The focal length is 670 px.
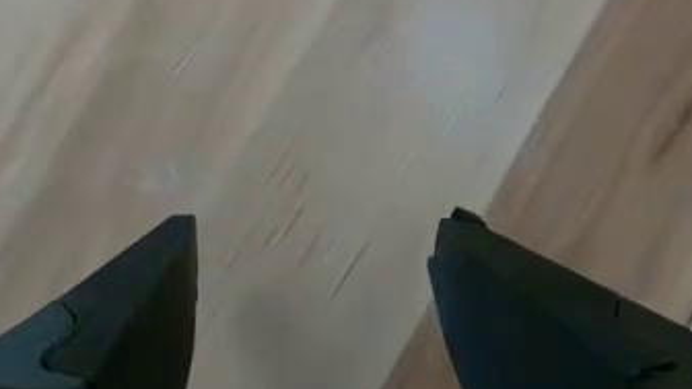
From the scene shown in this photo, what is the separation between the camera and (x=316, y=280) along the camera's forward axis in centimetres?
11.9

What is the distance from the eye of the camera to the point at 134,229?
0.114 m

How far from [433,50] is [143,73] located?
0.172ft

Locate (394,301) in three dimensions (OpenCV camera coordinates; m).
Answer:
(0.008, 0.018, 0.121)

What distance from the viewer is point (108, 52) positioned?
0.113 m

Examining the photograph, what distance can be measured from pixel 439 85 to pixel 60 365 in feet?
0.274

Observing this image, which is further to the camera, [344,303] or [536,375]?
[344,303]

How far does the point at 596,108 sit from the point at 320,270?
0.058 metres

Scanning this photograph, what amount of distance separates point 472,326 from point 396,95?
0.145 ft

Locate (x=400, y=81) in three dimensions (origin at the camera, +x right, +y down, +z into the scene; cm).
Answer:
(0.9, -2.1, 12.1)

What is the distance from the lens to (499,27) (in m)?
0.124

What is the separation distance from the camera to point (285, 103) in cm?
11.8

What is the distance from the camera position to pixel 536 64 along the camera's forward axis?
0.125 metres

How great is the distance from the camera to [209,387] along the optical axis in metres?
0.116

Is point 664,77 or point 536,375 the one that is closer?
point 536,375

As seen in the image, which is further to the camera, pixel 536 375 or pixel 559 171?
pixel 559 171

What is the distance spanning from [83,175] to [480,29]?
0.076 metres

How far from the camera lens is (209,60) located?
0.378ft

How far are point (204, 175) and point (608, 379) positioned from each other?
7.1 cm

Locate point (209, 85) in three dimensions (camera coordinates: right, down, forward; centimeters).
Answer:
(-2.4, -1.9, 11.5)

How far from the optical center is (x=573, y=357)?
0.241 feet
